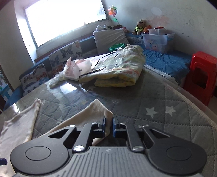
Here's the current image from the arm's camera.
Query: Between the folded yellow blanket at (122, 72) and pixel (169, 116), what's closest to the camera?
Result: pixel (169, 116)
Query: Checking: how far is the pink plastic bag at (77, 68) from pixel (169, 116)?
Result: 312 mm
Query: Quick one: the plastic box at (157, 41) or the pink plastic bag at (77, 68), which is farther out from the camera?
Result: the plastic box
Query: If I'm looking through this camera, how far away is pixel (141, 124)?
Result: 158 mm
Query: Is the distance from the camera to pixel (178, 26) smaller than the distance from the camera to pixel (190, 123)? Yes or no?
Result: no
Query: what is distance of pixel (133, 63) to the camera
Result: 263 mm
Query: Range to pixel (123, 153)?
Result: 52 mm
